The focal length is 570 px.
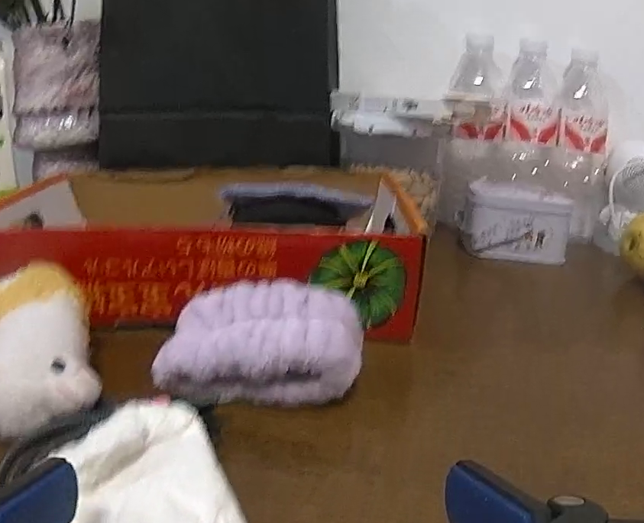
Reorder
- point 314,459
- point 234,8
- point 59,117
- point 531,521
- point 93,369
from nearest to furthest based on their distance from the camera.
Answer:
point 531,521 < point 314,459 < point 93,369 < point 234,8 < point 59,117

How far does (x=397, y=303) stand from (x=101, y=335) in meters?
0.187

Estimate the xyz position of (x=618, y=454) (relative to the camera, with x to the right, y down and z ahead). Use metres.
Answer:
(0.148, 0.089, 0.241)

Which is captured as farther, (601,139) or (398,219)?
(601,139)

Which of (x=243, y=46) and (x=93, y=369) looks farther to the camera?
(x=243, y=46)

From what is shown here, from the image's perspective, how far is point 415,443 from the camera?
0.251 m

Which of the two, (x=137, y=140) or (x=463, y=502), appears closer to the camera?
(x=463, y=502)

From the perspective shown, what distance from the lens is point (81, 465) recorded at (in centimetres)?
17.7

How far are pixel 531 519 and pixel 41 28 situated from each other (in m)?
0.639

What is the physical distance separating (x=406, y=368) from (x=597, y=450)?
0.120 m

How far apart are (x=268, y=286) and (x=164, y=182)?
294 millimetres

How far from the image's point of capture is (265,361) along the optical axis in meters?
0.255

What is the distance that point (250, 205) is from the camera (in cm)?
36.2

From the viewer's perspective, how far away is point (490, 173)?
602 millimetres

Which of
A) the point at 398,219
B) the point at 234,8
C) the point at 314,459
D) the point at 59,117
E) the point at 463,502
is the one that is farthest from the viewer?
the point at 59,117

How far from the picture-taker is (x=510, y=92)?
0.603m

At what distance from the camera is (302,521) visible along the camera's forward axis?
199mm

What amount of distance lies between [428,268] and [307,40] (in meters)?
0.245

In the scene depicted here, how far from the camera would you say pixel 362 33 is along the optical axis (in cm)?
62.8

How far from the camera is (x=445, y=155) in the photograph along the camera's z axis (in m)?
0.587

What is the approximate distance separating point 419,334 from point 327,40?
306 mm

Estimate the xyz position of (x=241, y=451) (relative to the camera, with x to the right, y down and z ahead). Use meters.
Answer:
(-0.035, 0.084, 0.239)

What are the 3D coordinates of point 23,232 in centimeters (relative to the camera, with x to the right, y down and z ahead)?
(-18.7, -2.2, 32.4)
